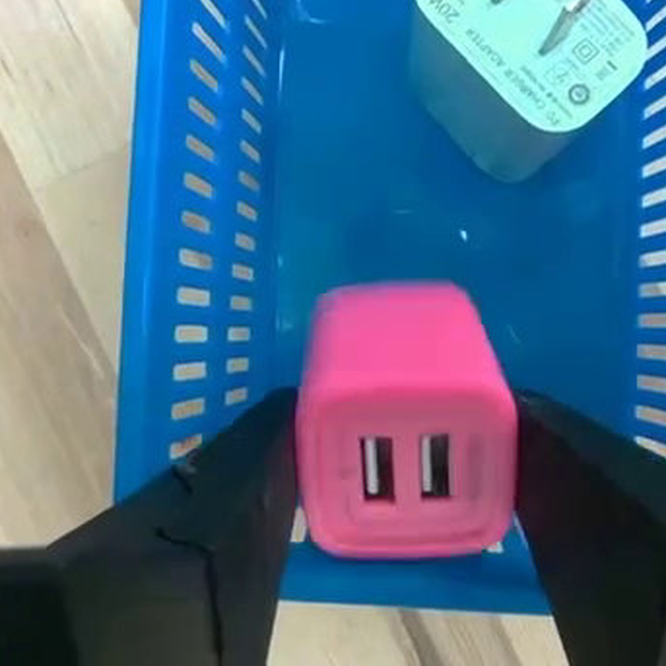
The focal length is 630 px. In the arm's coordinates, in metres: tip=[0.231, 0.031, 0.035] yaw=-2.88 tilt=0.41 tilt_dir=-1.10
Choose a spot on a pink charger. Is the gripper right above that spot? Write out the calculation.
Pink charger: at (404, 451)
Spot straight below the gripper: (414, 417)
Gap right in the image: about -0.001 m
Gap up in the image: about -0.002 m
Image right, in the arm's axes = (cos(yaw), sin(yaw)) = (cos(-2.88), sin(-2.88)) = (-0.966, -0.259)
Image up, in the arm's axes = (-sin(yaw), cos(yaw)) = (0.259, -0.966)
Move = gap right * image right + gap up * image up = -0.001 * (-0.966, -0.259) + (-0.002) * (0.259, -0.966) = (0.000, 0.002) m
Goal = tip + move = (0.231, 0.031) + (0.000, 0.002) = (0.231, 0.033) m
Distance to move = sqrt(0.000^2 + 0.002^2) = 0.002 m
Lined up (within 0.02 m)? 0.002 < 0.02, so yes
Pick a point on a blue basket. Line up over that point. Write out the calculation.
Blue basket: at (173, 259)
Spot straight below the gripper: (414, 417)
Gap right in the image: about -0.041 m
Gap up in the image: about 0.028 m
Image right, in the arm's axes = (cos(yaw), sin(yaw)) = (cos(-2.88), sin(-2.88)) = (-0.966, -0.259)
Image up, in the arm's axes = (-sin(yaw), cos(yaw)) = (0.259, -0.966)
Move = gap right * image right + gap up * image up = -0.041 * (-0.966, -0.259) + 0.028 * (0.259, -0.966) = (0.047, -0.016) m
Goal = tip + move = (0.231, 0.031) + (0.047, -0.016) = (0.278, 0.015) m
Distance to move = sqrt(0.047^2 + (-0.016)^2) = 0.050 m
Lined up before the move (within 0.02 m)? 0.050 >= 0.02, so no
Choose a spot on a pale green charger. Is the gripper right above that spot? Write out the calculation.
Pale green charger: at (525, 65)
Spot straight below the gripper: (414, 417)
Gap right in the image: about 0.021 m
Gap up in the image: about 0.065 m
Image right, in the arm's axes = (cos(yaw), sin(yaw)) = (cos(-2.88), sin(-2.88)) = (-0.966, -0.259)
Image up, in the arm's axes = (-sin(yaw), cos(yaw)) = (0.259, -0.966)
Move = gap right * image right + gap up * image up = 0.021 * (-0.966, -0.259) + 0.065 * (0.259, -0.966) = (-0.003, -0.068) m
Goal = tip + move = (0.231, 0.031) + (-0.003, -0.068) = (0.228, -0.037) m
Distance to move = sqrt((-0.003)^2 + (-0.068)^2) = 0.068 m
Lined up (within 0.02 m)? 0.068 >= 0.02, so no
